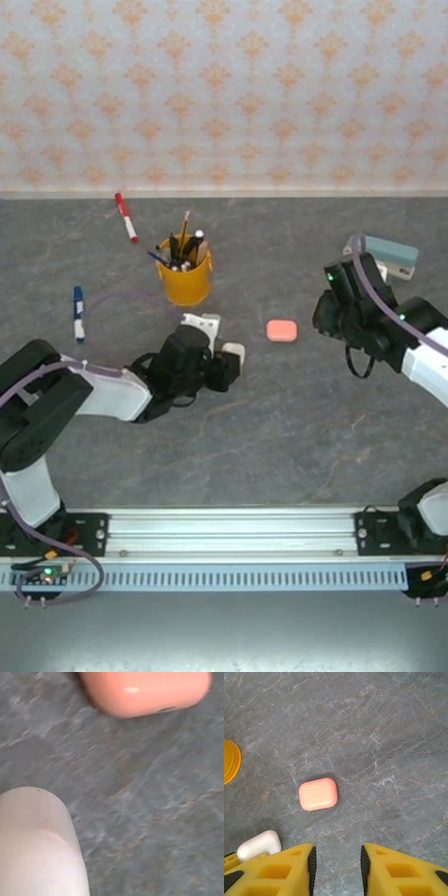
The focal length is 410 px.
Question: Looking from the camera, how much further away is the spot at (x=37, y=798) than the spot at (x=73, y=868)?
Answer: 2.1 centimetres

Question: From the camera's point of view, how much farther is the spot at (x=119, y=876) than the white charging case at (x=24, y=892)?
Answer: 8.5 centimetres

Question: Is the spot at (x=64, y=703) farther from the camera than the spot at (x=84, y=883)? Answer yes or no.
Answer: yes

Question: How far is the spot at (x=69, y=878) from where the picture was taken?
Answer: 6.4 centimetres

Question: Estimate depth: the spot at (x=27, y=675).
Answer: 14.7 centimetres

